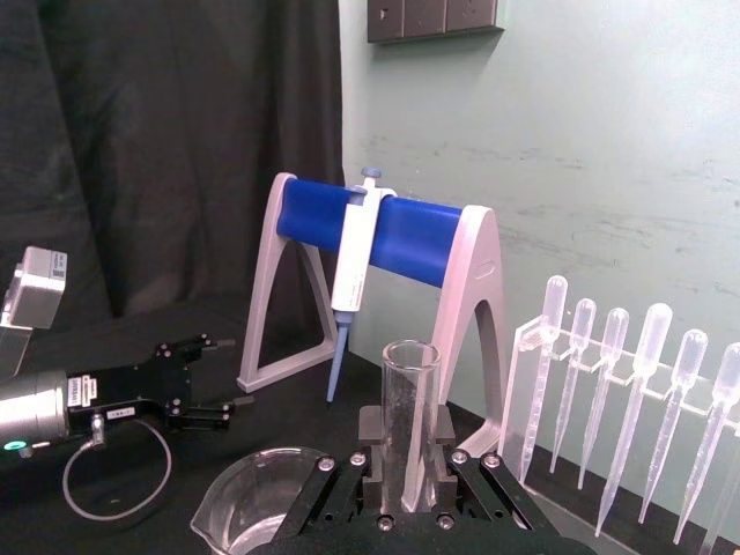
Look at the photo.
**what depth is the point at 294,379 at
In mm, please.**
636

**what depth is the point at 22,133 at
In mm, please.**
630

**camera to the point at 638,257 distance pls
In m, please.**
0.667

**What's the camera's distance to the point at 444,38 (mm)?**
780

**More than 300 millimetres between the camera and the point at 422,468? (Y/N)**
N

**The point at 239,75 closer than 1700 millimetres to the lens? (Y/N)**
Y

